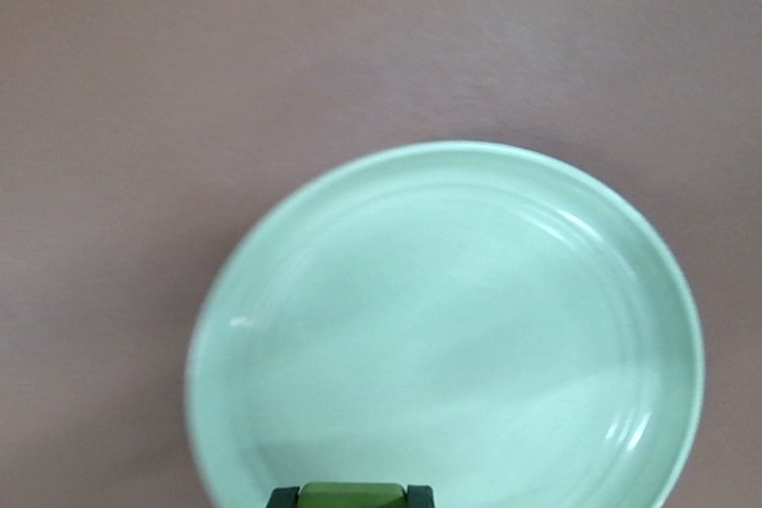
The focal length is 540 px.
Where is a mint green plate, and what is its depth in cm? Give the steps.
Pixel: (457, 317)
Opposite edges: (200, 316), (702, 386)
Apparent size = sqrt((702 - 200)^2 + (386 - 316)^2) = 507 px
True size ≈ 19.4 cm
Depth = focal length * true size / apparent size = 540 * 19.4 / 507 = 20.7 cm
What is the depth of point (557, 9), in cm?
19.9
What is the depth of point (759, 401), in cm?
24.2
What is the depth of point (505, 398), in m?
0.231
